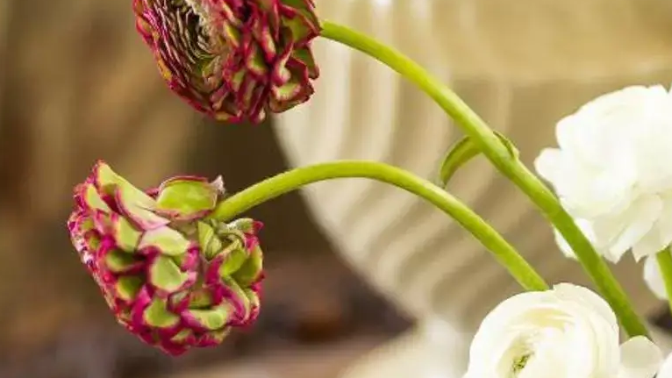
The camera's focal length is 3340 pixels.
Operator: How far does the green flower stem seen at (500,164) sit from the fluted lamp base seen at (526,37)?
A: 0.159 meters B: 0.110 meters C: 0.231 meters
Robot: C
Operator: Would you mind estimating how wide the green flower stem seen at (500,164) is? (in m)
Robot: 0.007 meters
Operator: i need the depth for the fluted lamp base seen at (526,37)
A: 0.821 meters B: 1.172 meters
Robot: B
